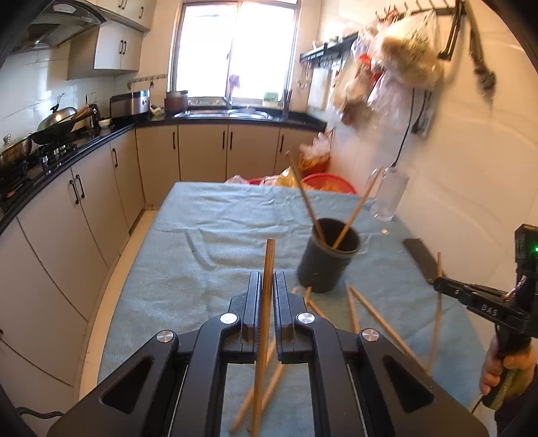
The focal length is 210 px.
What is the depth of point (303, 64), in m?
1.43
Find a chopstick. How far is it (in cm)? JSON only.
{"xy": [365, 198], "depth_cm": 30.5}
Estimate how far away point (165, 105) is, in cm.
139.7
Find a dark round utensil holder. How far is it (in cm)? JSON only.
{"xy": [322, 266], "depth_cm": 29.2}
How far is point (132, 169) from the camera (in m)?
1.25
